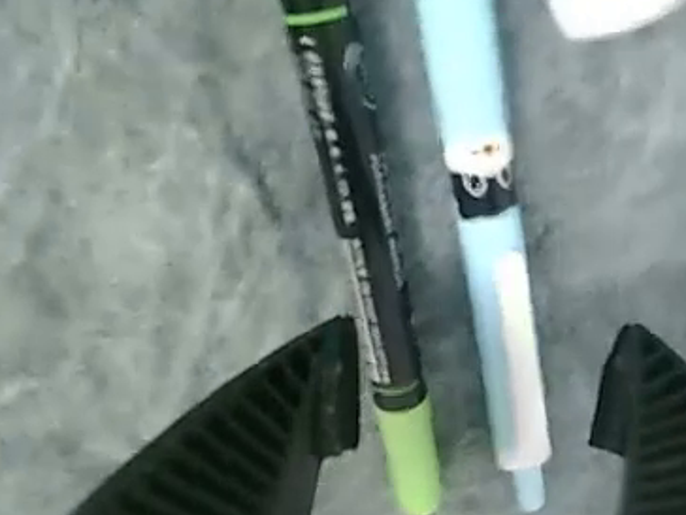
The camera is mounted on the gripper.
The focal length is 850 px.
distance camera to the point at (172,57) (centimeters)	13.4
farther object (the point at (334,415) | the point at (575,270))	point at (575,270)
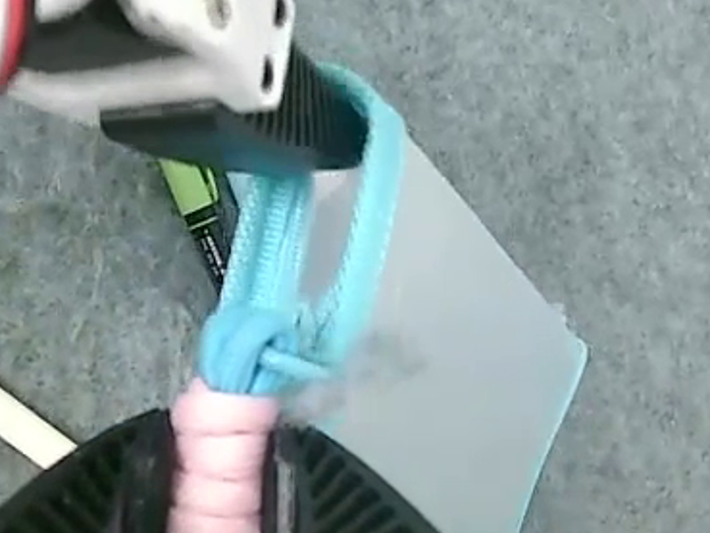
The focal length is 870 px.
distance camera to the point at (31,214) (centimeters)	28.0
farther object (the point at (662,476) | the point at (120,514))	point at (662,476)
